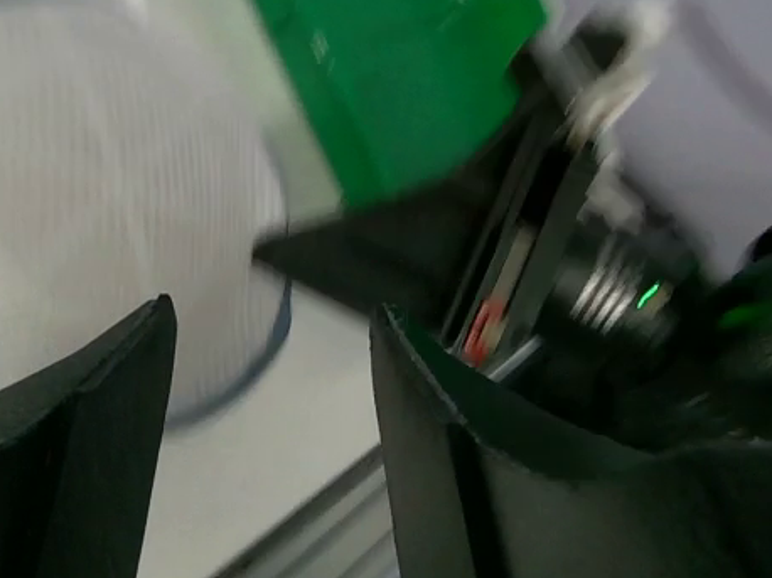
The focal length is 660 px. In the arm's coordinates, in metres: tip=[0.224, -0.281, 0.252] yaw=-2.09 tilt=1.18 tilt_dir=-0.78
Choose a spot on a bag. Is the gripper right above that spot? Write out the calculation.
Bag: pixel (31, 182)
Spot straight below the gripper: (42, 352)
Offset right in the picture ≈ -0.043 m
Offset up in the picture ≈ 0.042 m
Picture right, in the arm's axes = (cos(yaw), sin(yaw)) = (cos(-2.09), sin(-2.09)) = (-0.496, -0.868)
Picture up, in the arm's axes = (-sin(yaw), cos(yaw)) = (0.868, -0.496)
Move = offset right × picture right + offset up × picture up = -0.043 × (-0.496, -0.868) + 0.042 × (0.868, -0.496) = (0.058, 0.016) m
Goal = tip + move = (0.224, -0.281) + (0.058, 0.016) = (0.282, -0.265) m
Distance to move = √(0.058² + 0.016²) = 0.060 m
Lined up (within 0.02 m)? 0.060 ≥ 0.02, so no
